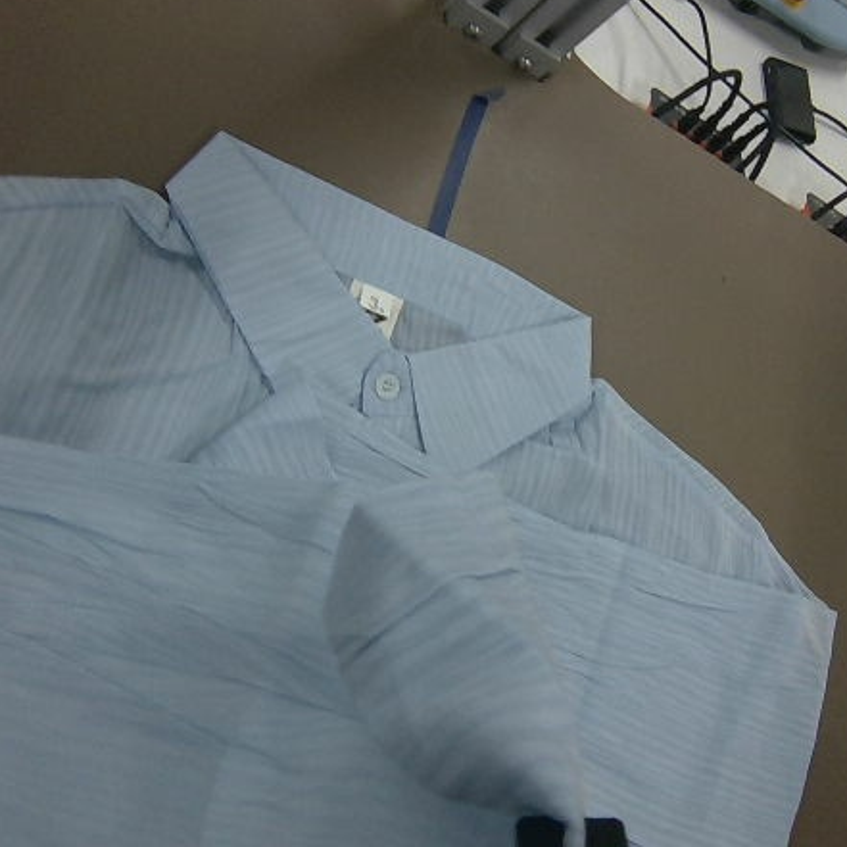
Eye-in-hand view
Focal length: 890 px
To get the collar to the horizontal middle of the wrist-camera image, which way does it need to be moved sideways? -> right
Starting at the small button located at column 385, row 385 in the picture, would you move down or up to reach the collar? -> up
